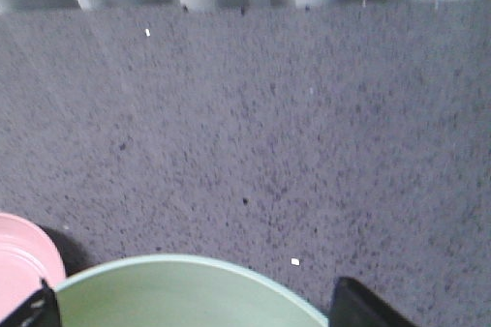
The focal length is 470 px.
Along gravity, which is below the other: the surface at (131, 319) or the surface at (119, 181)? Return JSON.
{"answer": "surface at (119, 181)"}

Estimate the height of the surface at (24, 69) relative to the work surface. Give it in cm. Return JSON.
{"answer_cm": 0.0}

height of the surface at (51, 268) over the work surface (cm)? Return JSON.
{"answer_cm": 2.0}

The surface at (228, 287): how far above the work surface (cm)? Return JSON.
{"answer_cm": 9.0}

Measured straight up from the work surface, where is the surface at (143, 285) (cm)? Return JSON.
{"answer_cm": 8.6}

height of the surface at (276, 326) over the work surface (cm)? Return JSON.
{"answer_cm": 7.9}

